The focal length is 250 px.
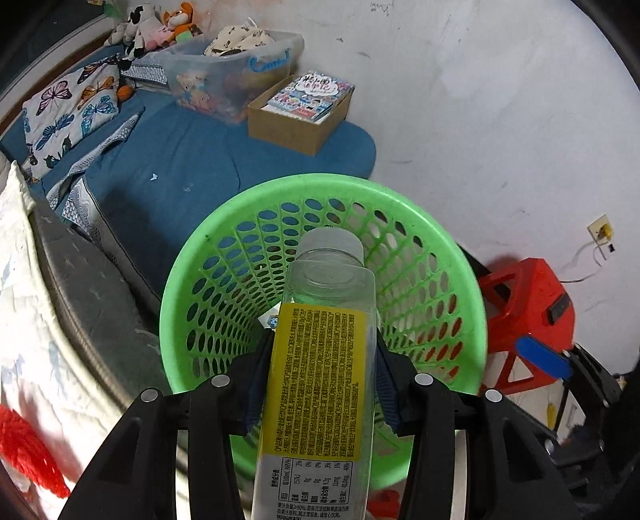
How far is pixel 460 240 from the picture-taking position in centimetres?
80.2

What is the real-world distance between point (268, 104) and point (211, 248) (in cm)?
57.7

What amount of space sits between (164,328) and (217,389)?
0.11 metres

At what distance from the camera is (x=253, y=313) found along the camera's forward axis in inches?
13.72

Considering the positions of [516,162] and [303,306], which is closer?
[303,306]

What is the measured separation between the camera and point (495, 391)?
0.06m

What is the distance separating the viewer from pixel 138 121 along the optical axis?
0.60 metres

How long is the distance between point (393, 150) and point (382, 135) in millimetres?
60

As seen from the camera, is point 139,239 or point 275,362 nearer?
point 275,362

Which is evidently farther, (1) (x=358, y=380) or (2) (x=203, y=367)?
(2) (x=203, y=367)

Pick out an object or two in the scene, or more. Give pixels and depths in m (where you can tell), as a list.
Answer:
- green basket (448, 248): 0.207 m
- clear bottle (320, 360)

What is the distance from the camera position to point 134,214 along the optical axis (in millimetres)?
473

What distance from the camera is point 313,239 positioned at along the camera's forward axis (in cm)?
13.3

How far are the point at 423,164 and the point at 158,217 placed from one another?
76.2cm

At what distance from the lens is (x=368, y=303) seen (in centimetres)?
10.4

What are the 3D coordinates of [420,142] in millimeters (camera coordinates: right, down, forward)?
(305, -390, 618)

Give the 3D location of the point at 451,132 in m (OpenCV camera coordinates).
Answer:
(0.370, -0.389, 0.531)

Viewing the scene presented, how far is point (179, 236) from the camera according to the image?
0.47 meters
